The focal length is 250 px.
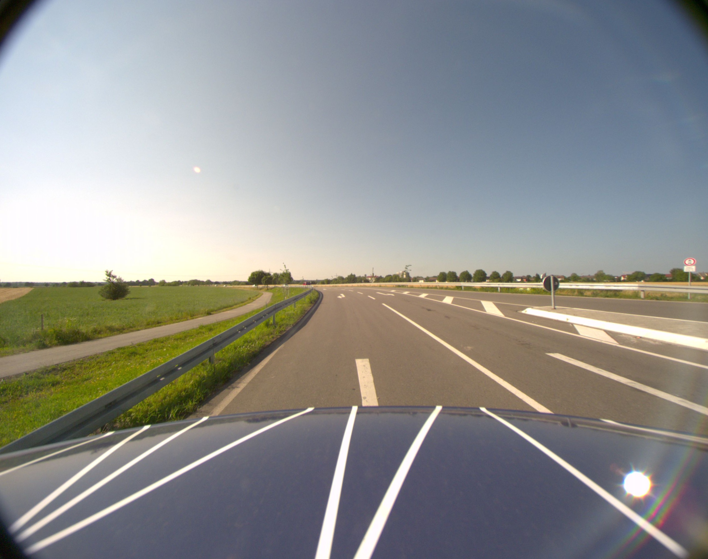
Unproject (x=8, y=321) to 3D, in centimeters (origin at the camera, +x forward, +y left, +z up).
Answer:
(1841, 2572, -287)

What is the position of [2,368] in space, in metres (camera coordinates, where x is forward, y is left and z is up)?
(7.22, 10.24, -2.51)

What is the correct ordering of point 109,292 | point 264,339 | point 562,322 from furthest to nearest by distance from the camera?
point 109,292 → point 562,322 → point 264,339

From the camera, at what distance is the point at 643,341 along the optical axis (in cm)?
560

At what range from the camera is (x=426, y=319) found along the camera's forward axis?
9.59 metres

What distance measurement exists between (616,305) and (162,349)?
759 inches

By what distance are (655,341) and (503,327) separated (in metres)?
2.98

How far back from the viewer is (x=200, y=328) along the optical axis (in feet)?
44.4

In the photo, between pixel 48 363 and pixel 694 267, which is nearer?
pixel 48 363

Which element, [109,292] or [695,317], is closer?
[695,317]

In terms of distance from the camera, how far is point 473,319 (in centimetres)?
920

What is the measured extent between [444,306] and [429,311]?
1.94 m

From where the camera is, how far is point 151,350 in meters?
9.25

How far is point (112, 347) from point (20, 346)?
3.69 metres

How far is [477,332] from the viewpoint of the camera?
7027 millimetres

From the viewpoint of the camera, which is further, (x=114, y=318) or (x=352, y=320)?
(x=114, y=318)

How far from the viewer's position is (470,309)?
11.6 m

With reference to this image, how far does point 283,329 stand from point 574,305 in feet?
42.9

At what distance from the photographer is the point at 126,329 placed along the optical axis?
14.4 meters

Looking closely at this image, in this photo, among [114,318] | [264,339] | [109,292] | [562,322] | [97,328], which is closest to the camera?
[264,339]

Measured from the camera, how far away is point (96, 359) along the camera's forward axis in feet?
26.1

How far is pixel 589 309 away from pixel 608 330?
17.1 feet

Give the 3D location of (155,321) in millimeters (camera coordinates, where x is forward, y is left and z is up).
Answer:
(16851, 13520, -2654)
